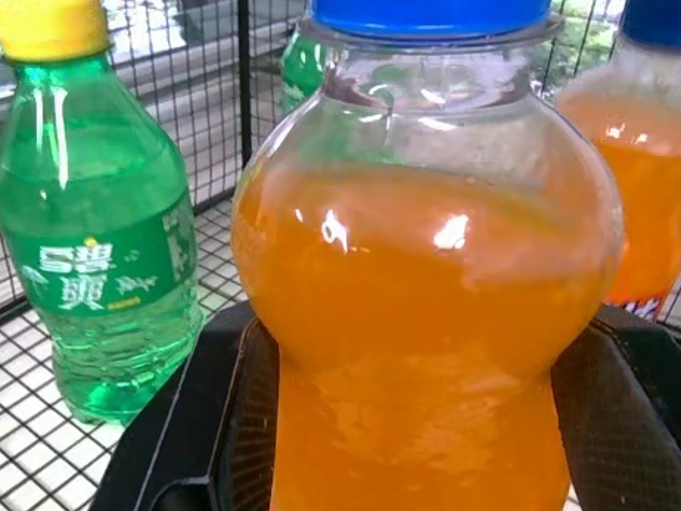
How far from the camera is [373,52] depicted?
0.07 meters

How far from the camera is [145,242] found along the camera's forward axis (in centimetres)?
19.4

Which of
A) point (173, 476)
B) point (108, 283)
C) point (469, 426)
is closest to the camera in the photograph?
point (173, 476)

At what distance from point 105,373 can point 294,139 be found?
16.4cm

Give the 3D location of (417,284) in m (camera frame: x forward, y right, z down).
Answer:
(0.070, 0.009, 0.004)

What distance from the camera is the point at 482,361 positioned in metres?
0.07

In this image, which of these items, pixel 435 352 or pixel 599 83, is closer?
pixel 435 352

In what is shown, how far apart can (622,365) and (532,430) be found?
2.4cm

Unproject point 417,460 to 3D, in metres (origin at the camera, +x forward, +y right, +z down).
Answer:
(0.087, 0.012, 0.031)

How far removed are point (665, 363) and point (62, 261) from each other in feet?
0.54

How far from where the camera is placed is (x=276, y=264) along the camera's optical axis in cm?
7.5

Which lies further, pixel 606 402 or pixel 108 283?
pixel 108 283

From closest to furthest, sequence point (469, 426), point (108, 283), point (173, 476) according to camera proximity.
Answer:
point (173, 476) < point (469, 426) < point (108, 283)

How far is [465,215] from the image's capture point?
0.230 feet

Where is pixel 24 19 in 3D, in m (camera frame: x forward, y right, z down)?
(0.155, -0.085, -0.064)

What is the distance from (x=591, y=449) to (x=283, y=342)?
45 millimetres

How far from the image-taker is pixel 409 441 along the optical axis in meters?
0.08

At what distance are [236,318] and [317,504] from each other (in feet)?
0.12

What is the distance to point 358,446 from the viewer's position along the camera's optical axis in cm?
8.7

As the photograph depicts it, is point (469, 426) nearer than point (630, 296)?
Yes

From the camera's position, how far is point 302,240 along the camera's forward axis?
0.238 ft

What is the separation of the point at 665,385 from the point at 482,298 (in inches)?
0.92

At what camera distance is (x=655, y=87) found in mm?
193
